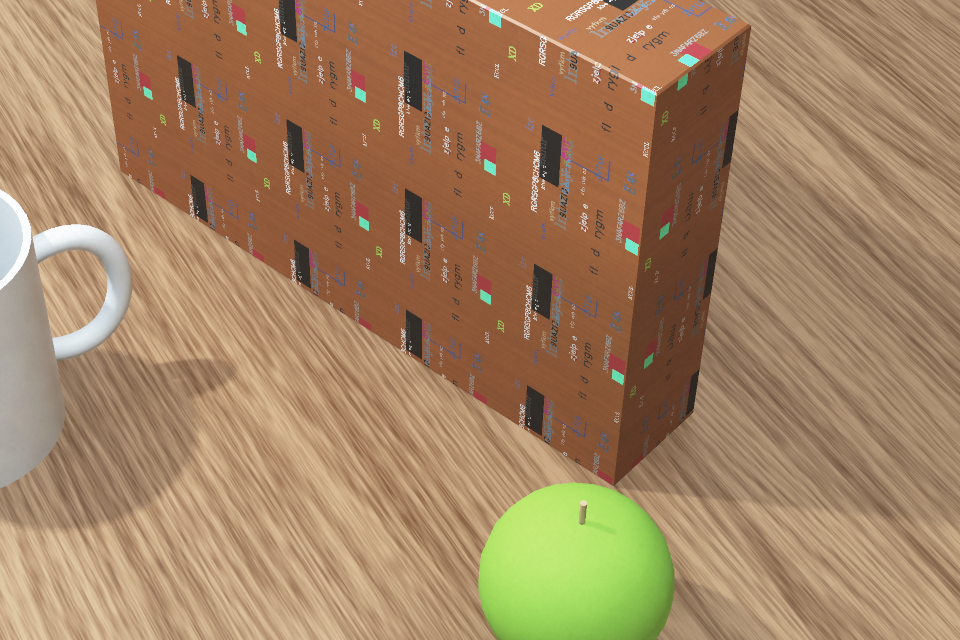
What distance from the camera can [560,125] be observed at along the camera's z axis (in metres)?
0.637

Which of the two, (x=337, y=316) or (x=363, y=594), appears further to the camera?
(x=337, y=316)

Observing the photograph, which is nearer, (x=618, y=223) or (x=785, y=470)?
(x=618, y=223)

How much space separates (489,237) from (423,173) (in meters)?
0.036

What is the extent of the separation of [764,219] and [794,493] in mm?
168

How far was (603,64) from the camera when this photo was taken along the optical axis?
60.8cm

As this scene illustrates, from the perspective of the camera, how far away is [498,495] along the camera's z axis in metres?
0.728

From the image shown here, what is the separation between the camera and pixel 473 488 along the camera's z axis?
0.730m

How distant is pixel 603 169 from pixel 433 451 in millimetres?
164

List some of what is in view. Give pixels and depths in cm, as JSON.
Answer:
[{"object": "box", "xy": [462, 182], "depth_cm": 69.2}]

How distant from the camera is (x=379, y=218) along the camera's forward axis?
0.742 metres

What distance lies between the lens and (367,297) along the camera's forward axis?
2.558 feet

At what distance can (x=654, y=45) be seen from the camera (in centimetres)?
61.6

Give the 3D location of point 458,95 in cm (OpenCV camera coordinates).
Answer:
(-0.8, -8.2, 66.6)

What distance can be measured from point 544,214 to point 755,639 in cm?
17.6

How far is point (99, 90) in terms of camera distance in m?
0.913

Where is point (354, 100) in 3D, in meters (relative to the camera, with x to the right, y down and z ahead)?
(-0.049, -0.085, 0.711)

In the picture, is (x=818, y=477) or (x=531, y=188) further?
(x=818, y=477)
